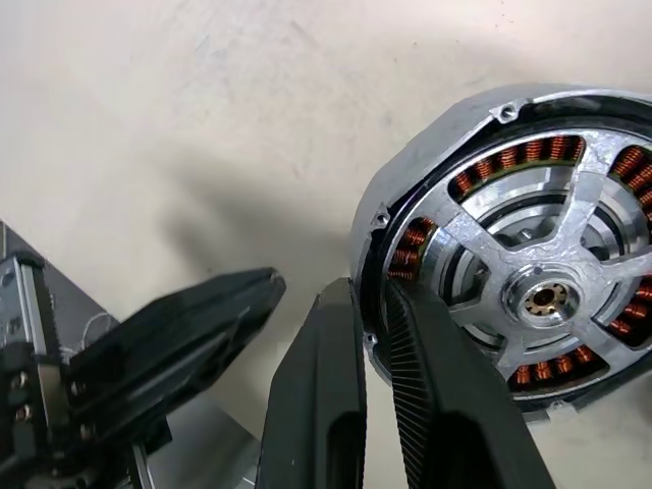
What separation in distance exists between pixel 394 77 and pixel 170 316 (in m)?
0.126

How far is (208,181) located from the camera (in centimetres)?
19.2

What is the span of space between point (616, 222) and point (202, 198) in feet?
0.530

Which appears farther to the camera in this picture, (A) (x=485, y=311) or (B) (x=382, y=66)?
(B) (x=382, y=66)

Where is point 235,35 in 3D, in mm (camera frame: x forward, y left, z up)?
(195, 42, 103)

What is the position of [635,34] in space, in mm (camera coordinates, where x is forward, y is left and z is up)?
(134, -106, 71)

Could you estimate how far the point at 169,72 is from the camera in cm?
20.7

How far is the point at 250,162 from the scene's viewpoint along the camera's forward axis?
0.605ft

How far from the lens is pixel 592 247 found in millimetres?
88

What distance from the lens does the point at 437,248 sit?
9.1cm

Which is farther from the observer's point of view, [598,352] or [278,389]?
[598,352]

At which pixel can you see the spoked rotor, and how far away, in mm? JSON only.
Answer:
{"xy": [530, 295], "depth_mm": 86}

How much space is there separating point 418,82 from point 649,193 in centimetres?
10.0

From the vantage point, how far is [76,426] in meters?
0.117

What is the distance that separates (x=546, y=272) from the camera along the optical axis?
83 millimetres

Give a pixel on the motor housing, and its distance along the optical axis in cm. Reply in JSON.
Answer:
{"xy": [437, 154], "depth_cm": 8.1}

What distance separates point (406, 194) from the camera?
3.38 inches

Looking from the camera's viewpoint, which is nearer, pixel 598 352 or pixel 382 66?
pixel 598 352

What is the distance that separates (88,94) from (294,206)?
14.9 centimetres
